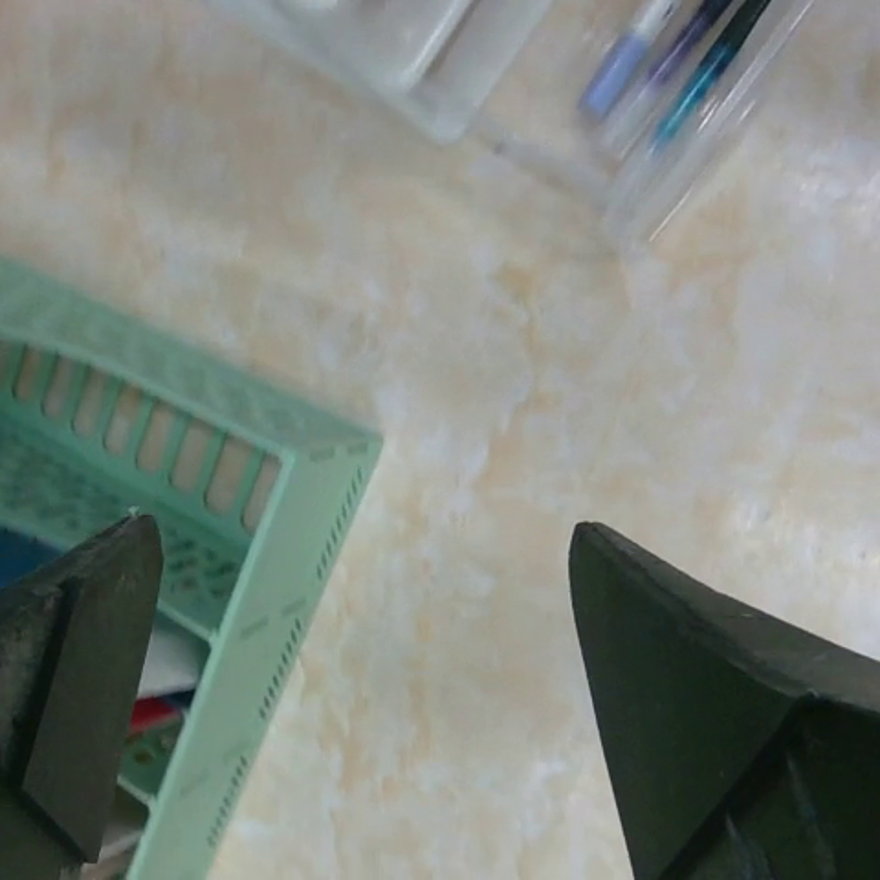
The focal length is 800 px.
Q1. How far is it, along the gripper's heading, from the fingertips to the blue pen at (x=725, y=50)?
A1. 22.2 centimetres in the pointing direction.

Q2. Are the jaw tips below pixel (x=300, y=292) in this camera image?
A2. Yes.

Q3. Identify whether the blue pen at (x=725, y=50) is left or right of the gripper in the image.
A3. Right, judging by the image.

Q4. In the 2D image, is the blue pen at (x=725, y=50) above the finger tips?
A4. Yes.

